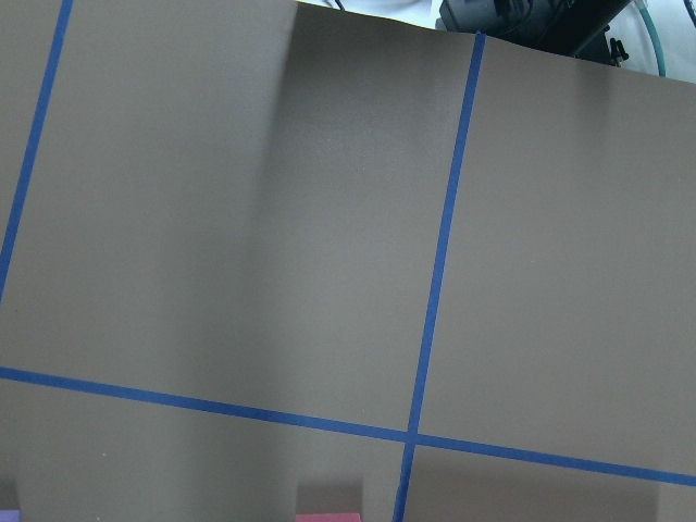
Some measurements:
(1) Let me know the depth of the spot at (144, 501). I need it in cm. Return JSON.
Solution: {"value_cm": 45.7}
(2) depth from camera for the spot at (659, 172)
I need it in cm. Return JSON.
Solution: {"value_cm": 51.6}
(3) Has the spot at (143, 165) got more than 90 cm of space between it and the camera? Return JSON.
Solution: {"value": false}
(4) In this picture, how far from the camera is the spot at (506, 280)? I need it in cm. Return JSON.
Solution: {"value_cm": 49.7}
